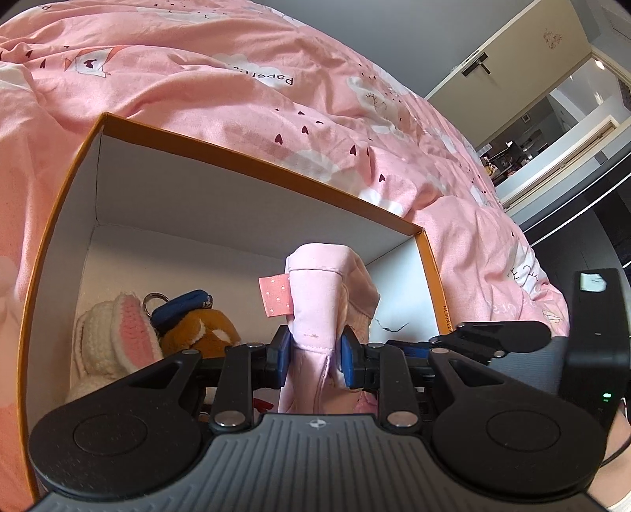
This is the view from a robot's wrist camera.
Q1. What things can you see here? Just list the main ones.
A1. Black gripper, open box, pink fabric item, plush items, key ring, pink bedding, door

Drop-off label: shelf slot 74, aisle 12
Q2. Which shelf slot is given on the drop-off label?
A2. Slot 74

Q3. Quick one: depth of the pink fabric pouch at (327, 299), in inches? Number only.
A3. 5.3

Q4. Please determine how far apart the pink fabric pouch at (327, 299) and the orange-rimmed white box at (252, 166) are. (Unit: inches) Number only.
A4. 4.2

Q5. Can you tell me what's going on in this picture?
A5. A black two-fingered gripper is grasping a pink fabric item in an open box that sits on pink patterned bedding.

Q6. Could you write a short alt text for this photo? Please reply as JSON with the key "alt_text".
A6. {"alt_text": "A black gripper holds a pink fabric item over an open box of plush items on a pink bed cover."}

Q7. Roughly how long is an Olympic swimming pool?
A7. 50 metres

